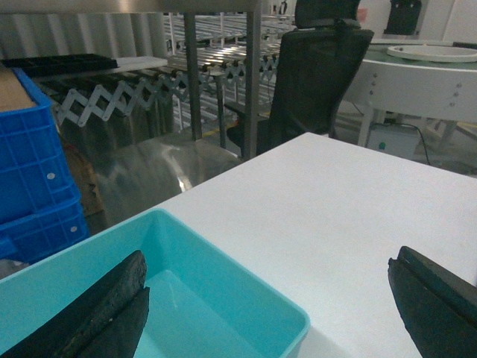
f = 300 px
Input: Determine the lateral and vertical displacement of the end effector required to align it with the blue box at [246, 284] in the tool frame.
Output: To center the blue box at [246, 284] on the tool axis, the gripper moves 0.8 centimeters left and 16.2 centimeters down.
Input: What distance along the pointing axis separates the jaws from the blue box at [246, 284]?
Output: Depth-wise, along the approach, the blue box at [246, 284] lies in front of the fingers by 13.0 centimeters.
